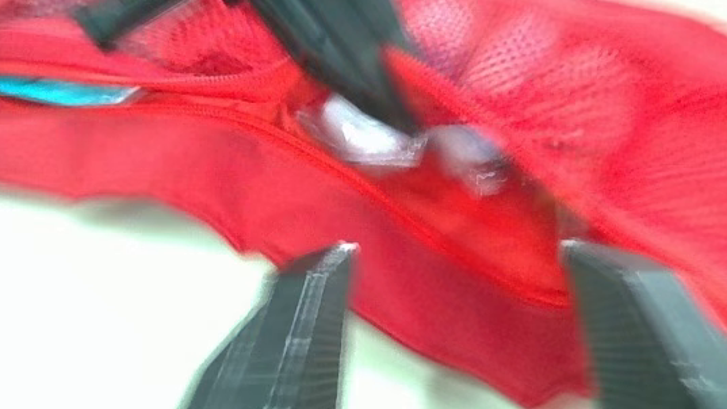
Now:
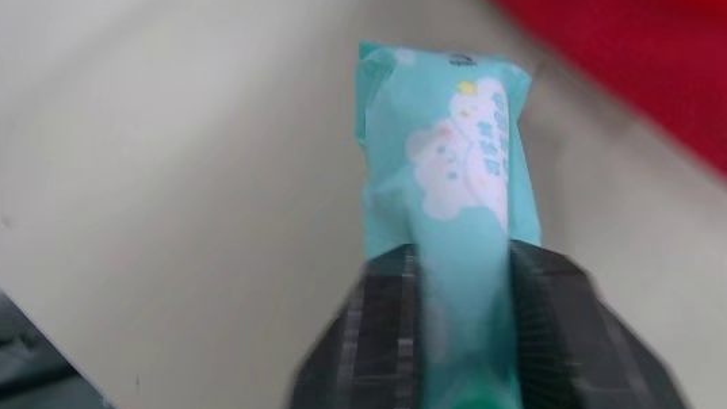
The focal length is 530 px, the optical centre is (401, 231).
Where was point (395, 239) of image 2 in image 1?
moved
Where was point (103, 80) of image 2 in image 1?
out of view
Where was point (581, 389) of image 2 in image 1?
on the gripper
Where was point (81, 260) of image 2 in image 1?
out of view
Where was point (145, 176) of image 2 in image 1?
out of view
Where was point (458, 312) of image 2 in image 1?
moved
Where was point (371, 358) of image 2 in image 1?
on the gripper
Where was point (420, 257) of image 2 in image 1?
moved
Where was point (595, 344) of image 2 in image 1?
on the gripper
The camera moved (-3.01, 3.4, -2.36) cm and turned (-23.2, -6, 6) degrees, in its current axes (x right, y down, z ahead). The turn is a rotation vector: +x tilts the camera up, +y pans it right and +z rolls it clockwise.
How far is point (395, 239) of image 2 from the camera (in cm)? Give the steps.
Same point in image 1: it moved, so can't triangulate
Depth ≈ 10.2 cm
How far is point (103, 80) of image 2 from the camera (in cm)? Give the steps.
Same point in image 1: out of view, so can't triangulate
Depth ≈ 17.8 cm
